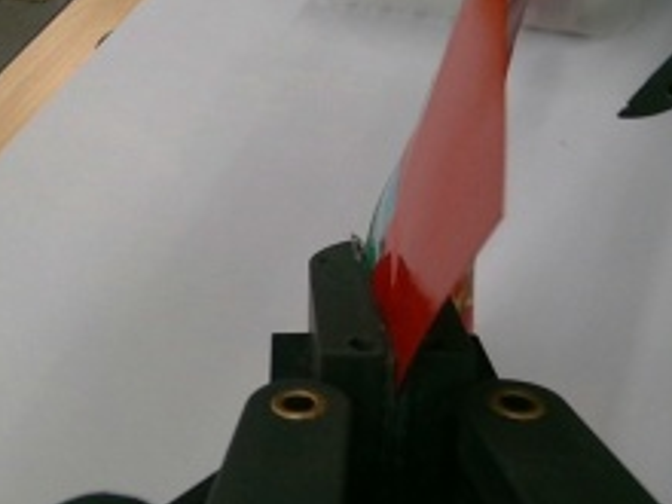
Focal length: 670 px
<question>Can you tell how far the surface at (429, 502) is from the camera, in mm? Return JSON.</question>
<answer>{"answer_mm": 84}</answer>
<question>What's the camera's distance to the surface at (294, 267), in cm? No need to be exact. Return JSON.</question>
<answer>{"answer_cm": 35}</answer>
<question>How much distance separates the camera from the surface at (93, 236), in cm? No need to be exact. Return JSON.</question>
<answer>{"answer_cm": 38}</answer>
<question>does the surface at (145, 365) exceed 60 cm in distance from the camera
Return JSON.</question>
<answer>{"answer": false}</answer>
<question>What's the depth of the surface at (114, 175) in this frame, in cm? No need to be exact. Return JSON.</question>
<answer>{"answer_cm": 41}</answer>
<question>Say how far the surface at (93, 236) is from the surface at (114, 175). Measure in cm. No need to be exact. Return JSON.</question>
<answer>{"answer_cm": 5}</answer>
